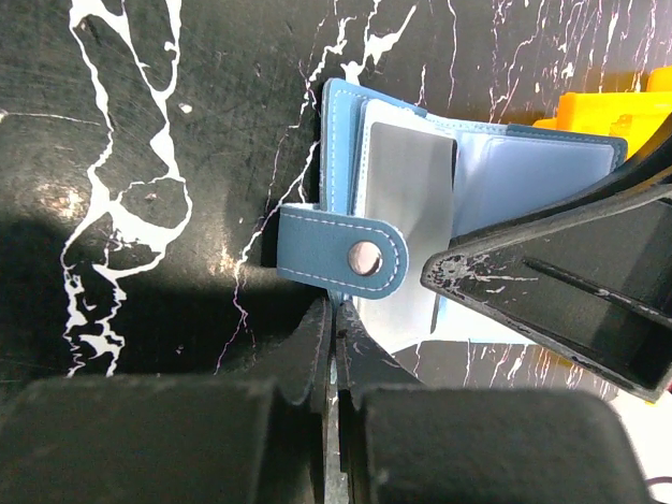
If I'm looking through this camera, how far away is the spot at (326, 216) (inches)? 4.8 in
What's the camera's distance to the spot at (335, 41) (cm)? 13.9 cm
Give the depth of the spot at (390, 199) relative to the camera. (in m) 0.155 m
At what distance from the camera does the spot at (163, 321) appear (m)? 0.112 m
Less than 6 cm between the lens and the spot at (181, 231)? nope
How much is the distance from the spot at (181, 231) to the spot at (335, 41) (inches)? 3.2 in
